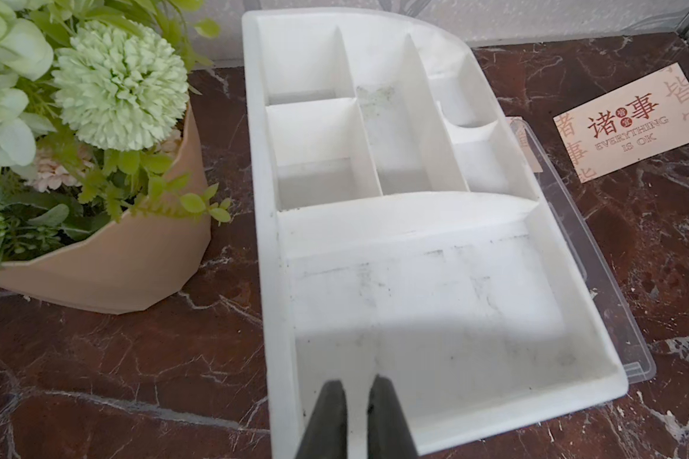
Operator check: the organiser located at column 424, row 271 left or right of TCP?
Right
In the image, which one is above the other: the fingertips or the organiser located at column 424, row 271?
The organiser located at column 424, row 271
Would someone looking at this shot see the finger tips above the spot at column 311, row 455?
Yes
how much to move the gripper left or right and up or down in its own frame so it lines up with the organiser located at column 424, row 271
40 millimetres right, then 66 millimetres down
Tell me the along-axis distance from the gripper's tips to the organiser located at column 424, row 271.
About 123 millimetres
